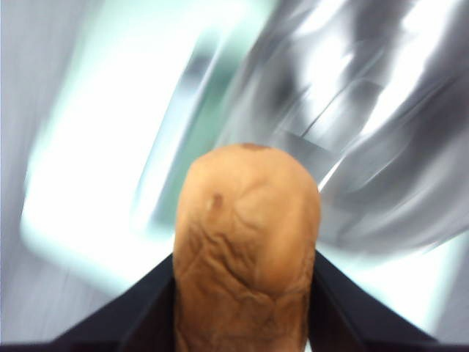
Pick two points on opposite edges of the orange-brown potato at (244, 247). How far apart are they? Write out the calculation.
Physical span: about 3.9 cm
Endpoints: (174, 247), (314, 247)
Span in the image = 314 - 174 = 140 px
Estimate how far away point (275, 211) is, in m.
0.084
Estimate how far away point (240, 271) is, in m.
0.082
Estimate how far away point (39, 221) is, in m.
0.289
